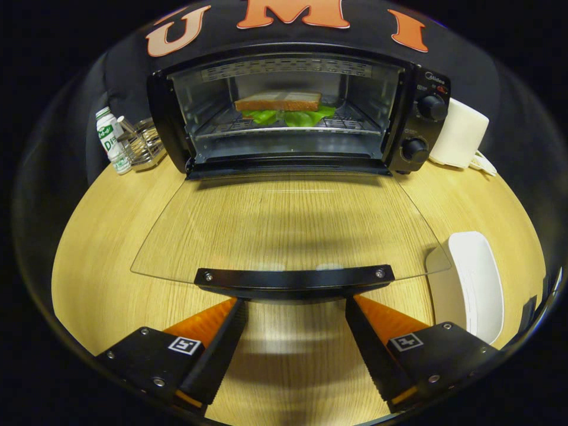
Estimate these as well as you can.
The camera depth at the square coded tag seen at column 184, row 344 is 59 millimetres.
A straight line from point column 147, row 226 to the oven seen at column 287, row 168 would be 188 millimetres long.
The camera's distance to point column 280, row 264 comes out to 163 millimetres.
The z-distance from the camera to point column 254, row 294 is 120 millimetres.
